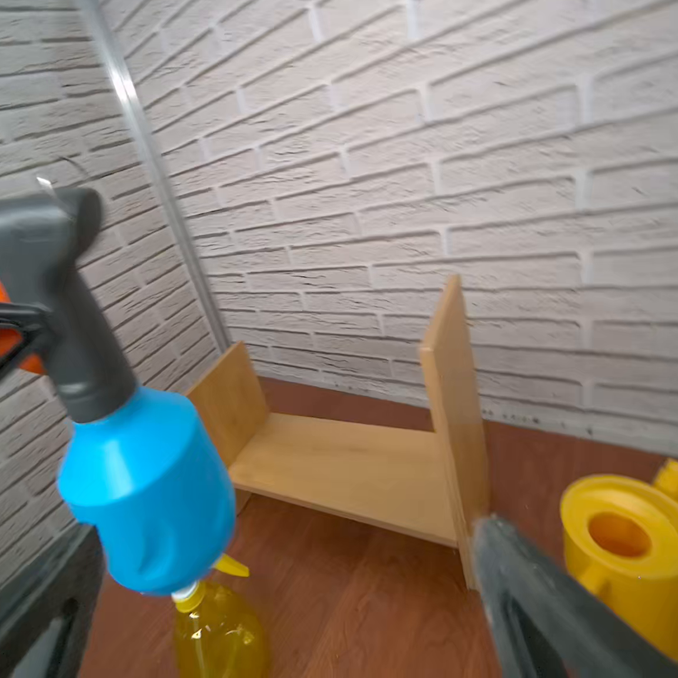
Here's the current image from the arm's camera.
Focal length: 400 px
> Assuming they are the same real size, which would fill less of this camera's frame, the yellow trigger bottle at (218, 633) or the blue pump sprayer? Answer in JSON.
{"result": "the yellow trigger bottle"}
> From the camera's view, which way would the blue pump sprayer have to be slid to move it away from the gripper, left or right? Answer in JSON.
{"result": "left"}
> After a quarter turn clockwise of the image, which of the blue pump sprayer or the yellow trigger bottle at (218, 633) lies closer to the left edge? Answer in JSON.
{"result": "the yellow trigger bottle"}
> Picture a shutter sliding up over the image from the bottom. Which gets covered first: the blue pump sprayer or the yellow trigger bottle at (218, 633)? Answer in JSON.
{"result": "the yellow trigger bottle"}
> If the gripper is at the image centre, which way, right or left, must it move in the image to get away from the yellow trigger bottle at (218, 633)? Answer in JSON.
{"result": "right"}
